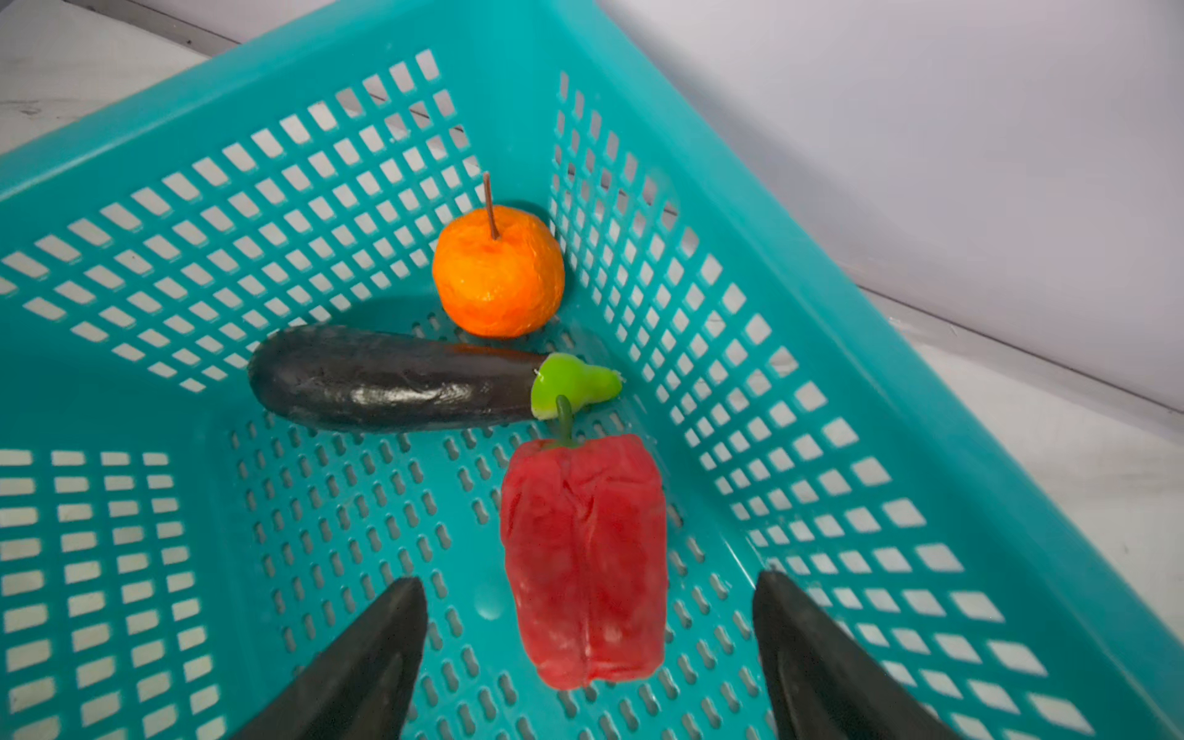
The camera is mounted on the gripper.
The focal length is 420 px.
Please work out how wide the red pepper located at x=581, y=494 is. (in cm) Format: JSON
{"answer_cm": 5.1}
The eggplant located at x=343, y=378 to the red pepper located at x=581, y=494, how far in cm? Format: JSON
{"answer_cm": 10.9}
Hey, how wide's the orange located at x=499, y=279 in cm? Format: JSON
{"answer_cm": 5.6}
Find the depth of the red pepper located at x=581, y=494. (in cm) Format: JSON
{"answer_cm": 13.2}
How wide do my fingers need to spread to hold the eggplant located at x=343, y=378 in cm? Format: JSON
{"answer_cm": 3.5}
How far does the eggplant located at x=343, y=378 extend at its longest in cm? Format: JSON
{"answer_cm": 14.2}
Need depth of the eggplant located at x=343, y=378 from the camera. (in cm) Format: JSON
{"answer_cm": 16.9}
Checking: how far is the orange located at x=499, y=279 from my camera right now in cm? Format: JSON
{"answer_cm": 17.4}
